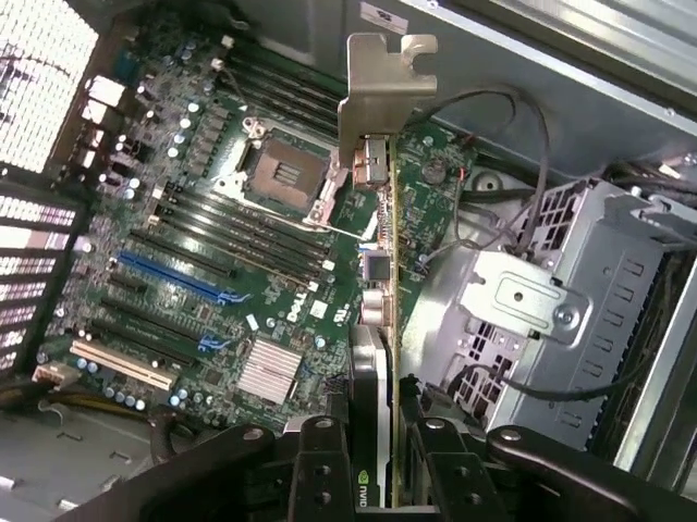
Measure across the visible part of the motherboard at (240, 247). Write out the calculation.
Physical size ~ 30.4 cm
Edges: (177, 407), (311, 70)
Size in pixels = sqrt((311 - 177)**2 + (407 - 70)**2) = 363 px
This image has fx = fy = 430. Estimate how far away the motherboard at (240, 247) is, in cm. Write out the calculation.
Distance from the camera = focal length * physical size / size in pixels = 430 * 30.4 / 363 = 36.0 cm
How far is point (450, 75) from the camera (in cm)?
28.6
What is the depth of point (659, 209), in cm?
24.1
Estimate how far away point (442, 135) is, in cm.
36.8
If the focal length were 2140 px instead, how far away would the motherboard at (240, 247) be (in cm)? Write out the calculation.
Distance from the camera = focal length * physical size / size in pixels = 2140 * 30.4 / 363 = 179.2 cm
